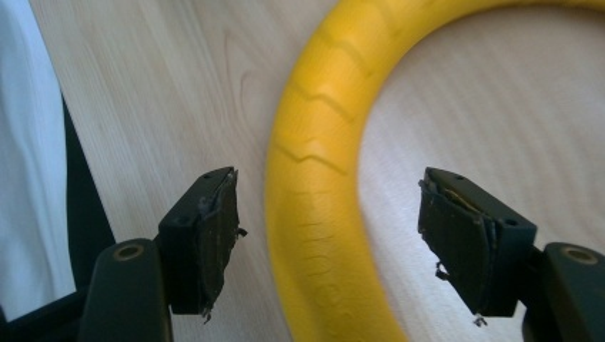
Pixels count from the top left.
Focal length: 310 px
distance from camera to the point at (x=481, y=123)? The point at (x=481, y=123) sits about 7 in away.
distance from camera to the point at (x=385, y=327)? The point at (x=385, y=327) sits about 5 in away.
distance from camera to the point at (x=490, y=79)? The point at (x=490, y=79) sits about 7 in away.
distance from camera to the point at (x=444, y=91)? The point at (x=444, y=91) sits about 7 in away.
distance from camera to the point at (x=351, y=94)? The point at (x=351, y=94) sits about 5 in away.
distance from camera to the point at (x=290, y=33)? The point at (x=290, y=33) sits about 7 in away.
